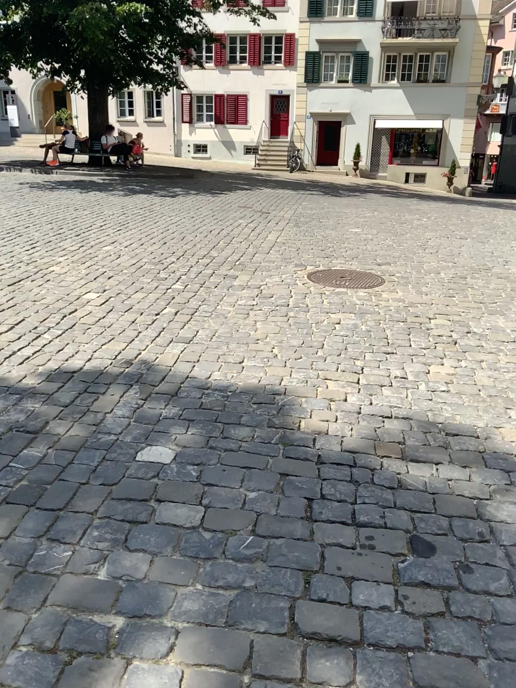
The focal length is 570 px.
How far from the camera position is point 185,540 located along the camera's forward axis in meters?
2.11

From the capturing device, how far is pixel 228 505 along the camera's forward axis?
7.55 feet

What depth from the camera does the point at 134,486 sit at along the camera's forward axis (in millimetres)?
2395

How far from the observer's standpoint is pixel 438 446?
2.79 m

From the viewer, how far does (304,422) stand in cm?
296

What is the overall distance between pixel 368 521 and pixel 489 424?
1.14 m

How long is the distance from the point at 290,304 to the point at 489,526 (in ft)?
9.34

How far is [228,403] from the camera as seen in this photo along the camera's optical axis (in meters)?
3.12

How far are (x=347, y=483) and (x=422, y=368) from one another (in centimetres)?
145

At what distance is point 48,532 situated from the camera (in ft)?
6.97

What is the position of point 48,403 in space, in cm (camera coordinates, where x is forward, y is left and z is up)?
(306, 112, -33)

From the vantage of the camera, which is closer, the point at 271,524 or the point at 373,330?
the point at 271,524

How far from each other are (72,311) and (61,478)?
228 centimetres

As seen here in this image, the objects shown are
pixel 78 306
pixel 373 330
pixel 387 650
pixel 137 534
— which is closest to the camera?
pixel 387 650

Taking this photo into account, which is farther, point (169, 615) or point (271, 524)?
point (271, 524)

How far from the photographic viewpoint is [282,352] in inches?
151

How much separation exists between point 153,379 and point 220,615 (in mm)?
1791

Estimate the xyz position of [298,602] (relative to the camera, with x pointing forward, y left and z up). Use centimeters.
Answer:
(184, -13, -84)

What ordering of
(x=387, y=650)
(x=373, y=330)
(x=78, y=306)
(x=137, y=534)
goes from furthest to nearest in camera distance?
1. (x=78, y=306)
2. (x=373, y=330)
3. (x=137, y=534)
4. (x=387, y=650)

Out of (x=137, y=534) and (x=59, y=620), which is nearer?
(x=59, y=620)

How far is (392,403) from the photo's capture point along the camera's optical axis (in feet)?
10.5

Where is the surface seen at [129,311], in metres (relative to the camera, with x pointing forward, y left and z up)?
(4.51, 1.02, 0.24)

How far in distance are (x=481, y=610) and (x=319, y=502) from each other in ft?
2.32
